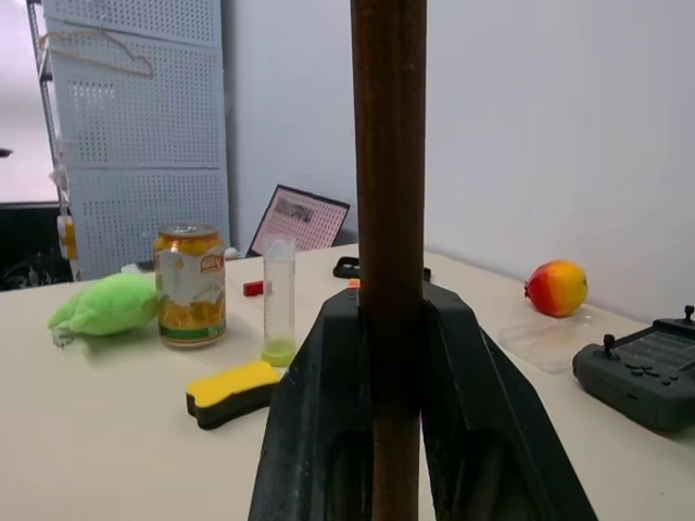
Along the camera's viewing axis, the point at (52, 74) is 110.1 cm out.
A straight line from the rod at (388, 162) to the point at (52, 74) would be 136.3 cm long.
In this photo, of the point at (573, 274) and the rod at (388, 162), the one closer to the camera is the rod at (388, 162).
The point at (446, 333) lies at roughly 7.2 cm from the camera.
The distance from the point at (123, 104) to the point at (446, 333) is 136.3 cm.
